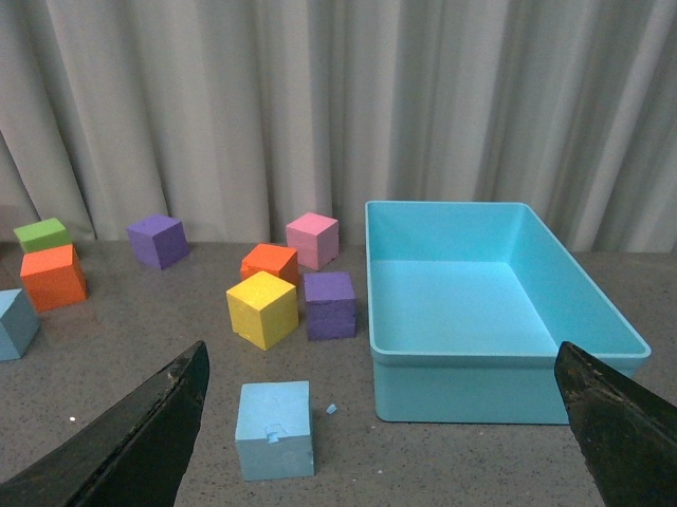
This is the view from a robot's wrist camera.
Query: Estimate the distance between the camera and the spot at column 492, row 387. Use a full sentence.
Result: The distance between the lens and the spot at column 492, row 387 is 37.3 centimeters.
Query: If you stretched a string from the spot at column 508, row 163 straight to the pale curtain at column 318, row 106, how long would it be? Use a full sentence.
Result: The estimated distance from the pale curtain at column 318, row 106 to the spot at column 508, row 163 is 33.3 centimeters.
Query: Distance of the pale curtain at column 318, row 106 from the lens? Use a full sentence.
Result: Seen from the camera, the pale curtain at column 318, row 106 lies at a depth of 62.9 centimeters.
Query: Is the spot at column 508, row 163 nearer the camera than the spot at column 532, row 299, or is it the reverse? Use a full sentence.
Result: Comparing the spot at column 508, row 163 with the spot at column 532, row 299, the nearer to the camera is the spot at column 532, row 299.
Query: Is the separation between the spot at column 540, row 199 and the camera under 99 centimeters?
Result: Yes.
